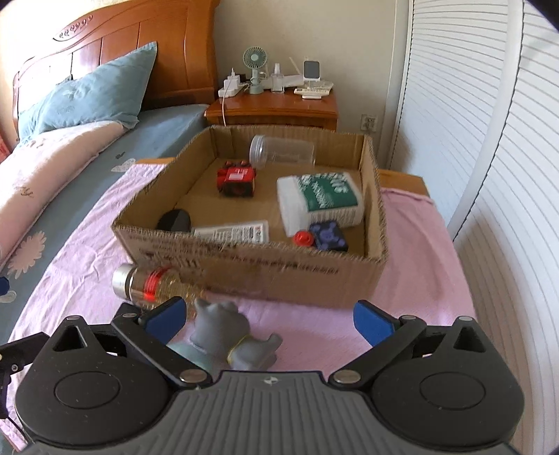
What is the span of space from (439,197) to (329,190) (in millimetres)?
639

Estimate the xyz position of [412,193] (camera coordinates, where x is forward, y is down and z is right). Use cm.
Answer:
(35.4, -7.2, 21.7)

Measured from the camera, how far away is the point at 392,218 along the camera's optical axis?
12.63 inches

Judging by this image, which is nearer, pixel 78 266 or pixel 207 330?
pixel 207 330

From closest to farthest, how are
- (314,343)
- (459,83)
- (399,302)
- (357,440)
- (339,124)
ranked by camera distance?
1. (357,440)
2. (314,343)
3. (399,302)
4. (459,83)
5. (339,124)

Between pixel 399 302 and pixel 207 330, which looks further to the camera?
pixel 399 302

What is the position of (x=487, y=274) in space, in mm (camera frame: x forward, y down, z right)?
(386, 68, 435)

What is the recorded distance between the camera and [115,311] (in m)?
0.24

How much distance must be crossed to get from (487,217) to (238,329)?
52.6cm

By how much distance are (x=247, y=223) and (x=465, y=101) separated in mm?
666

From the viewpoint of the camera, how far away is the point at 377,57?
0.90 metres

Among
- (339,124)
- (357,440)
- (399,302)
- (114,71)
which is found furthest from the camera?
(339,124)

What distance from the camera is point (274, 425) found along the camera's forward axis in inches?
1.64

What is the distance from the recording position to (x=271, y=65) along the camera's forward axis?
1.00 metres

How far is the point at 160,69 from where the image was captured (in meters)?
0.89

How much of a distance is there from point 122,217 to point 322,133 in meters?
0.29

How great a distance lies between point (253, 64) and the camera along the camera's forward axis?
87.4cm

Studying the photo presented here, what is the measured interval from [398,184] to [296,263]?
27.8 centimetres

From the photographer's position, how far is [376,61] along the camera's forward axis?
0.91 metres

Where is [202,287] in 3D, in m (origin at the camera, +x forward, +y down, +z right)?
(0.255, 0.047, -0.070)

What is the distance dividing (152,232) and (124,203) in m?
0.22

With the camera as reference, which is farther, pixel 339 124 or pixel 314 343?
pixel 339 124

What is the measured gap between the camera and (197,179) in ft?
1.23
